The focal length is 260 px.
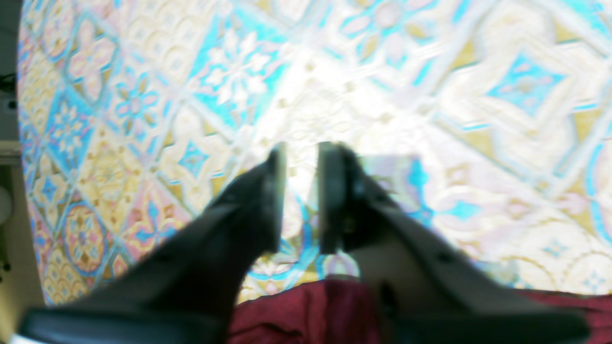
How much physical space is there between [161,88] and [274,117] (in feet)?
0.430

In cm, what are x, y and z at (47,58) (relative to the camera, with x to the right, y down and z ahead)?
(-34.9, -15.4, 33.7)

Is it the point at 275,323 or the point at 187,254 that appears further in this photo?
the point at 275,323

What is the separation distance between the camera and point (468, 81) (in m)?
0.153

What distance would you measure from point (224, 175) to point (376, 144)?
130 millimetres

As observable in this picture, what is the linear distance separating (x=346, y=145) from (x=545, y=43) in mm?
122

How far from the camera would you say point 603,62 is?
129 millimetres

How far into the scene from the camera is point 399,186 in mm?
170

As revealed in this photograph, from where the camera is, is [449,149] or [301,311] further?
[301,311]

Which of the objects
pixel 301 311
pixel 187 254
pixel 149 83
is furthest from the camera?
pixel 149 83

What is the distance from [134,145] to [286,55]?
7.42 inches

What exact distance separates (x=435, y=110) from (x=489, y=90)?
0.030 metres

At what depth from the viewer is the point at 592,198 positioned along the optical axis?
133 mm

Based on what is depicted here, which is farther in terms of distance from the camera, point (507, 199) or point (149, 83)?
point (149, 83)

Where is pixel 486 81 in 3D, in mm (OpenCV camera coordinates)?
(102, -54, 149)

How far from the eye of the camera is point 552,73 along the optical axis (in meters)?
0.137

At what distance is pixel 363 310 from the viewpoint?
17.7 cm

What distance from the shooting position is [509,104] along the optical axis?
0.146m

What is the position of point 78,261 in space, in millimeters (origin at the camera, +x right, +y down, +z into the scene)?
(-284, 107, 314)

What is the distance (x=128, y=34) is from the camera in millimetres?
270

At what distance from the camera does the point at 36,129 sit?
0.344 meters

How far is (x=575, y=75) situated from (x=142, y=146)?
0.337 m

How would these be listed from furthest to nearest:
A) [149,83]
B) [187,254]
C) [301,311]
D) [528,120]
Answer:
[149,83]
[301,311]
[528,120]
[187,254]
